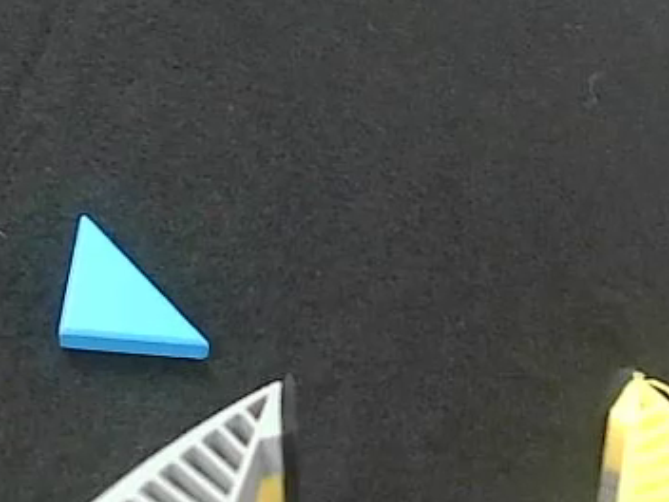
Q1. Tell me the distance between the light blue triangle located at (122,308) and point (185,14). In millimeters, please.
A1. That's roughly 109 millimeters.

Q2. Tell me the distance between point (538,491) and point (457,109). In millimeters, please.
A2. That's roughly 121 millimeters.

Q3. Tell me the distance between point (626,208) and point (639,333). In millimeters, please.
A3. That's roughly 44 millimeters.

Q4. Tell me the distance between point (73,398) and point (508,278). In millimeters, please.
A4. That's roughly 119 millimeters.

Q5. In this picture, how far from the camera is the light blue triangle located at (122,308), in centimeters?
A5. Roughly 20.2 centimeters.

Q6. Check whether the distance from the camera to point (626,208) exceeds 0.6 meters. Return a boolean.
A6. False

